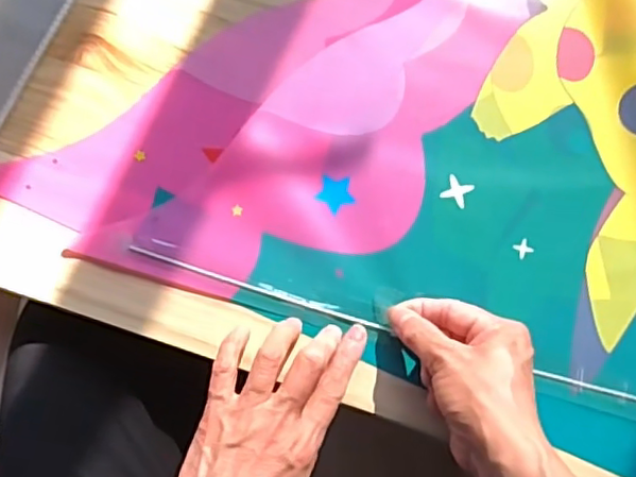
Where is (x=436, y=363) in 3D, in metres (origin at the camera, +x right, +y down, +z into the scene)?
(0.068, 0.072, 0.370)

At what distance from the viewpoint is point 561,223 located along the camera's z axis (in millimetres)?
448

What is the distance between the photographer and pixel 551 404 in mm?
429

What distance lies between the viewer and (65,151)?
45.6 cm

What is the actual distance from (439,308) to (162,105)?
0.774 feet

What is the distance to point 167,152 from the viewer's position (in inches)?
17.91

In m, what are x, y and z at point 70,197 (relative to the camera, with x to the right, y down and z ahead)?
(-0.168, -0.028, 0.446)

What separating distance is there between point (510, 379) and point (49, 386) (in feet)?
0.99

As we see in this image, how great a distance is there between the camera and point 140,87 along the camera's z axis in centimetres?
46.5

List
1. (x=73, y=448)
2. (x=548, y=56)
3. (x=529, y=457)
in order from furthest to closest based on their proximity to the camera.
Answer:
1. (x=548, y=56)
2. (x=73, y=448)
3. (x=529, y=457)

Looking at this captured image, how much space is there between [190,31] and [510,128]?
0.24 m

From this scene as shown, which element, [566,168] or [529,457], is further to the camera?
[566,168]

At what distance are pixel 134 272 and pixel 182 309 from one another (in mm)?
43

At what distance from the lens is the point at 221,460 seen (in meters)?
0.37

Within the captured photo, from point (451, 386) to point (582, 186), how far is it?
0.625 ft

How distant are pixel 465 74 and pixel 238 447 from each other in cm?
29.8

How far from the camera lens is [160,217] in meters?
0.45

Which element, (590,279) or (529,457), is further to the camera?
(590,279)

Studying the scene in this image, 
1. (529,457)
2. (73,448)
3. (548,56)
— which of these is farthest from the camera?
(548,56)

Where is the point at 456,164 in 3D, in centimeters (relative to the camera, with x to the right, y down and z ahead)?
(9.7, -5.2, 45.6)

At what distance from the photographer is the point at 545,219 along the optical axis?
0.45 metres

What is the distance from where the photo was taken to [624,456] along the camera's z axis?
424 mm

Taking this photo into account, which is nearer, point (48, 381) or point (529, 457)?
point (529, 457)
